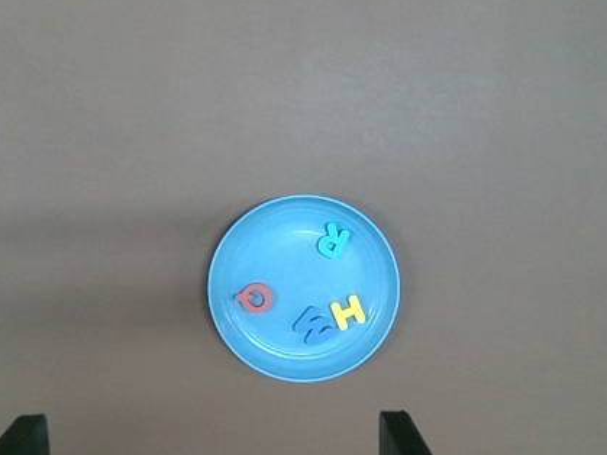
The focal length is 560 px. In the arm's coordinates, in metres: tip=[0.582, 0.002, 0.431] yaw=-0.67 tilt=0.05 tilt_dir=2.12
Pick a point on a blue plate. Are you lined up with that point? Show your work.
Blue plate: pixel (304, 276)
Spot straight below the gripper: (258, 233)
Gap right in the picture ≈ 0.049 m
Gap up in the picture ≈ -0.046 m
Picture right, in the arm's axes = (cos(yaw), sin(yaw)) = (cos(-0.67), sin(-0.67)) = (0.784, -0.621)
Picture up, in the arm's axes = (-sin(yaw), cos(yaw)) = (0.621, 0.784)
Move = gap right * picture right + gap up * picture up = 0.049 * (0.784, -0.621) + (-0.046) * (0.621, 0.784) = (0.010, -0.066) m
Target = tip + move = (0.582, 0.002) + (0.010, -0.066) = (0.592, -0.064) m
Distance to move = sqrt(0.010^2 + (-0.066)^2) = 0.067 m
Lined up (within 0.02 m)? 0.067 >= 0.02, so no
